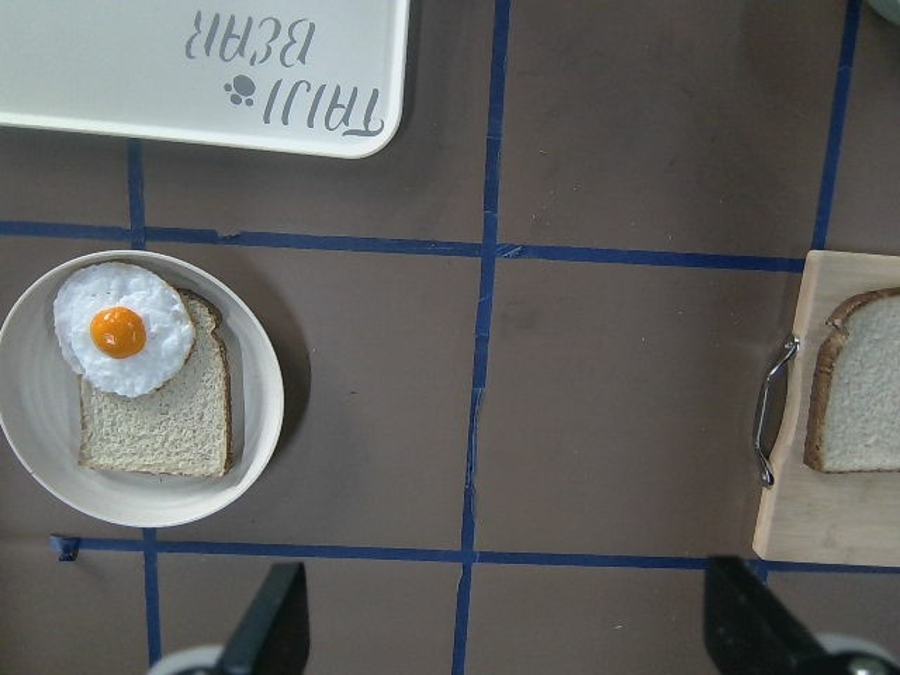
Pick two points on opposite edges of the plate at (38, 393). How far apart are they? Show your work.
Physical size ≈ 19.8 cm
Opposite edges: (142, 252), (142, 526)
Size in the image = 526 - 252 = 274 px
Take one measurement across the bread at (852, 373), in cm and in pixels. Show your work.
Physical size ≈ 12.8 cm
Opposite edges: (852, 297), (852, 470)
Size in the image = 470 - 297 = 173 px
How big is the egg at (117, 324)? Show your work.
Physical size ≈ 9.4 cm
Opposite edges: (63, 284), (178, 370)
Size in the image = sqrt((178 - 63)^2 + (370 - 284)^2) = 144 px
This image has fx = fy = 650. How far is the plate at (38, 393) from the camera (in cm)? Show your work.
Distance = focal length * physical size / size in the image = 650 * 19.8 / 274 = 47.0 cm
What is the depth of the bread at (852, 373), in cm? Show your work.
Distance = focal length * physical size / size in the image = 650 * 12.8 / 173 = 48.1 cm
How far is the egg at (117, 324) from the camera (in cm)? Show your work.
Distance = focal length * physical size / size in the image = 650 * 9.4 / 144 = 42.4 cm
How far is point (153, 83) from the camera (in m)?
0.431
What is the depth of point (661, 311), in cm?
47.4
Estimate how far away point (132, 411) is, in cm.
45.8
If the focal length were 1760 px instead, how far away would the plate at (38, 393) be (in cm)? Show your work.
Distance = focal length * physical size / size in the image = 1760 * 19.8 / 274 = 127.2 cm
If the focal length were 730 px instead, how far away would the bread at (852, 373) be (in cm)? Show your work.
Distance = focal length * physical size / size in the image = 730 * 12.8 / 173 = 54.0 cm
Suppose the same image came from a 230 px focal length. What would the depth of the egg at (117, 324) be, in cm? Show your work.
Distance = focal length * physical size / size in the image = 230 * 9.4 / 144 = 15.0 cm
